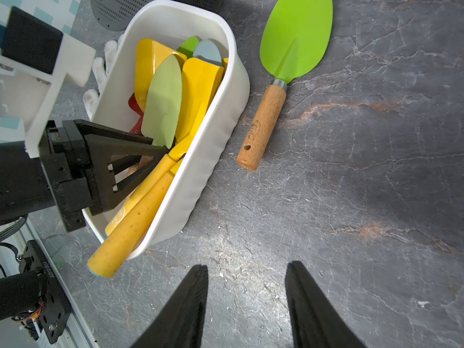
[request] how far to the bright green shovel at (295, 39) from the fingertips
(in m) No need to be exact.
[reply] About 0.21 m from the bright green shovel at (295, 39).
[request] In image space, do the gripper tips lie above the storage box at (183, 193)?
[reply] No.
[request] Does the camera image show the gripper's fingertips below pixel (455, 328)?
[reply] No.
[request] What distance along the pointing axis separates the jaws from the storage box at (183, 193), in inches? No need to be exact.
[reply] Close to 4 in.
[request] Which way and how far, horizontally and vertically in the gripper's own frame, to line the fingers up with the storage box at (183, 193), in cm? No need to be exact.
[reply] In gripper coordinates, pointing the fingers straight at the storage box at (183, 193) calls for a shift of 7 cm to the left and 2 cm down.
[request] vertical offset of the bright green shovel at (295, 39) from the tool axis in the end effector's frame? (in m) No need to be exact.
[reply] The up/down offset of the bright green shovel at (295, 39) from the tool axis, in the gripper's own frame, is 0.11 m up.
